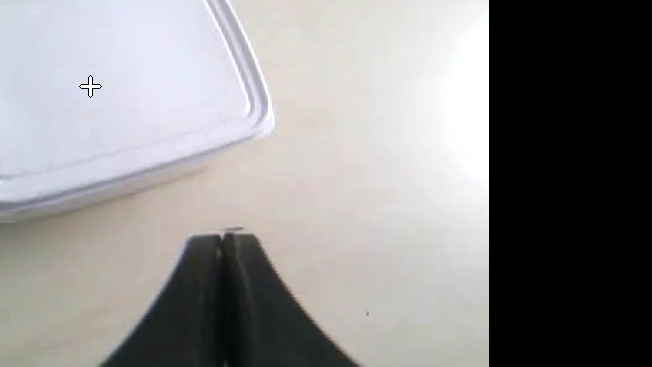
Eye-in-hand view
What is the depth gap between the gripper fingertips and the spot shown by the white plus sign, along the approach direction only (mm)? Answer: 225
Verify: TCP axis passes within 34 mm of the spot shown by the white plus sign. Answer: no
